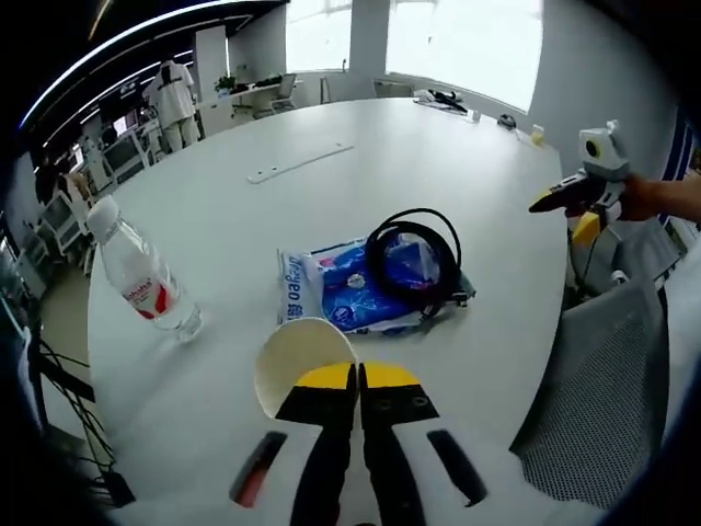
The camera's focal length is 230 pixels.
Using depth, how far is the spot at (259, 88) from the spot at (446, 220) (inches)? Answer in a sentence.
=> The estimated distance from the spot at (446, 220) to the spot at (259, 88) is 140.3 in.
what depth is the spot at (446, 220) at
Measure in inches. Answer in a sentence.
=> The z-distance from the camera to the spot at (446, 220) is 9.7 in.
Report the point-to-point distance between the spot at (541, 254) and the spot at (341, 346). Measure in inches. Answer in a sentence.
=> A straight line from the spot at (541, 254) to the spot at (341, 346) would be 15.9 in long.
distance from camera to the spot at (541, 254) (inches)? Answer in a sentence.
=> The spot at (541, 254) has a depth from the camera of 12.7 in.
